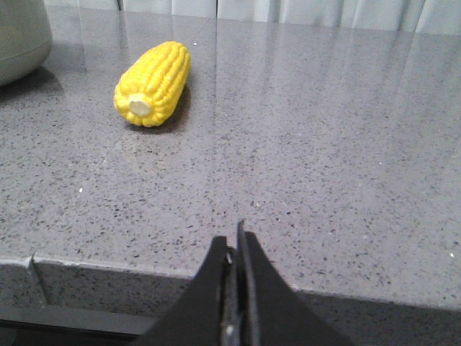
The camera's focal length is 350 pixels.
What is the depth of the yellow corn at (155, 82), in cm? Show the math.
True size ~ 4.8 cm
Opposite edges: (126, 71), (180, 93)
Size in pixels = sqrt((180 - 126)**2 + (93 - 71)**2) = 58 px
Distance = focal length * true size / size in pixels = 350 * 4.8 / 58 = 29.0 cm
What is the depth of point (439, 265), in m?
0.19
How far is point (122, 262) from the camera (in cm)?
18.3
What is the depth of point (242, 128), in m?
0.32
